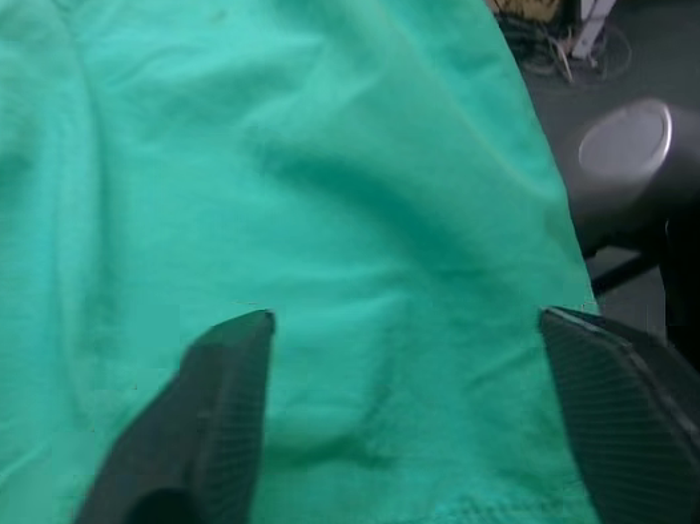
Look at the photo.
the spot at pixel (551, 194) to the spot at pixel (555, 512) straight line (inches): 3
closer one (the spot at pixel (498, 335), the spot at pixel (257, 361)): spot at pixel (257, 361)
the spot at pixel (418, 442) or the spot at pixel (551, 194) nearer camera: spot at pixel (418, 442)
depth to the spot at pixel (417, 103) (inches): 5
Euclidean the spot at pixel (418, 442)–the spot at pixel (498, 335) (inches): 1
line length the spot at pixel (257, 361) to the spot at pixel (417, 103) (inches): 3
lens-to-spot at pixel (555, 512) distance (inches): 4
